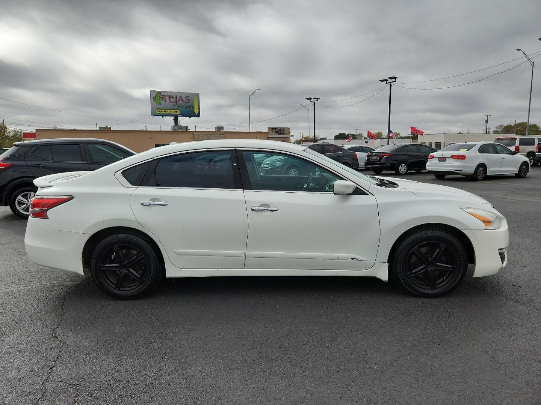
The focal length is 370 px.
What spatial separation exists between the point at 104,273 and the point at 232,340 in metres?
1.52

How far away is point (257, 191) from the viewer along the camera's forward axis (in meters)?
3.48

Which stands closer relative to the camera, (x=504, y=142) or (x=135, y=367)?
(x=135, y=367)

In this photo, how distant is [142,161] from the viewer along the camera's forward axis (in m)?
3.62

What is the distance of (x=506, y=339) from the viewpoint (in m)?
2.86

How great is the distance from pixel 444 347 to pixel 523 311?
1.11 meters

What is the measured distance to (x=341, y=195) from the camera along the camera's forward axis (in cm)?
345

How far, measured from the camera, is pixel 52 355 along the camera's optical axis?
8.86 ft

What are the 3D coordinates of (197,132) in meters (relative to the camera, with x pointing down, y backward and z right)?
(-8.92, -46.44, -9.21)

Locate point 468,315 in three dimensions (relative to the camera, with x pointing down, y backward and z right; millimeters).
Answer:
(1004, -3252, 1754)

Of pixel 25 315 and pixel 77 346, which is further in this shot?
pixel 25 315

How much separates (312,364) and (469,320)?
1545mm

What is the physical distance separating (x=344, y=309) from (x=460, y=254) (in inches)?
47.7

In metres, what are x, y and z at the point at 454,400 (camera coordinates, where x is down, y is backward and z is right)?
(1.19, -2.20, 1.10)

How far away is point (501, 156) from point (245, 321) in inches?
606

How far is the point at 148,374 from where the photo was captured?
2475 mm

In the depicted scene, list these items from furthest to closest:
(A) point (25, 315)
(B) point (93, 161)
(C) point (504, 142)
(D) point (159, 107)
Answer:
(D) point (159, 107) → (C) point (504, 142) → (B) point (93, 161) → (A) point (25, 315)

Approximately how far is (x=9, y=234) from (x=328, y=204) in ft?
19.1

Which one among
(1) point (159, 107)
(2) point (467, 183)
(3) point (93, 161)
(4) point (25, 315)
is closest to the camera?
(4) point (25, 315)

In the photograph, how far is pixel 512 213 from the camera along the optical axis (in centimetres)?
785

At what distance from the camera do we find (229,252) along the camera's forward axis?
136 inches

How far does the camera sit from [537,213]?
7863mm

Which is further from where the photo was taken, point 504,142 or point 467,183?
point 504,142
